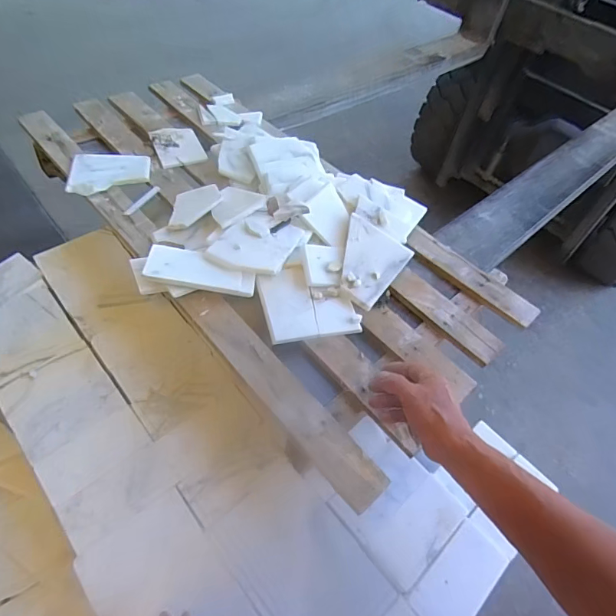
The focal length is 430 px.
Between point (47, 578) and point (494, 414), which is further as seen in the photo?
point (494, 414)

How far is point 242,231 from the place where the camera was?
0.69m

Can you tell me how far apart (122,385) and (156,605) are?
0.32 meters

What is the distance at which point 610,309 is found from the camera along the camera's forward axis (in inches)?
81.52

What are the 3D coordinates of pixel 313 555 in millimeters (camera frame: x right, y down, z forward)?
(8, 340, 591)

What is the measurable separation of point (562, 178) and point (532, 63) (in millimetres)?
1140

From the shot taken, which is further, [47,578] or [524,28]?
[524,28]

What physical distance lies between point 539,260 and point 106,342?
2.02 meters

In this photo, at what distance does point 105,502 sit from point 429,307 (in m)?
0.57

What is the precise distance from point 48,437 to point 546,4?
6.633 ft

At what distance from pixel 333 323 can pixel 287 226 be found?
18.6 centimetres

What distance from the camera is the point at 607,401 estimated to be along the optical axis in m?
1.75

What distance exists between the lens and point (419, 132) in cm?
238.3

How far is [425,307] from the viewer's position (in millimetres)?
718

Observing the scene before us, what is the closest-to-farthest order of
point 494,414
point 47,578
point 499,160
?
point 47,578 → point 494,414 → point 499,160

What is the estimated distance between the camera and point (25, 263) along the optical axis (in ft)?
2.73

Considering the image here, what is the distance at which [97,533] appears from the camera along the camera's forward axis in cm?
58.6

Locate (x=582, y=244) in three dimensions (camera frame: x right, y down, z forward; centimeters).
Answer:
(128.5, -29.6, 201.4)

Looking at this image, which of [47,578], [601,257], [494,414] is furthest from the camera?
[601,257]

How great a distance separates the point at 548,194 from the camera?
103.4 cm

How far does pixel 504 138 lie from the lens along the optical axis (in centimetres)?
223.3

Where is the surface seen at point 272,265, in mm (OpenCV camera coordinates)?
(-55, -66, 669)

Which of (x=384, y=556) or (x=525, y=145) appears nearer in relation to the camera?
(x=384, y=556)
